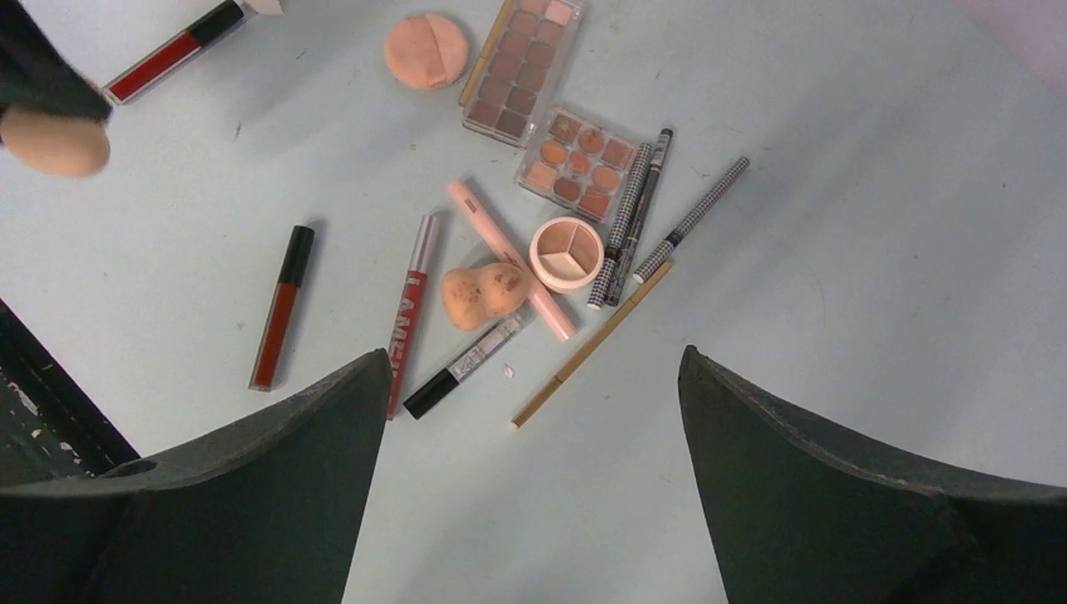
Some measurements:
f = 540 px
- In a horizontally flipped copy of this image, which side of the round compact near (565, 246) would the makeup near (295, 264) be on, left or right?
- right
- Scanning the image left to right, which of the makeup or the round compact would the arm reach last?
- the round compact
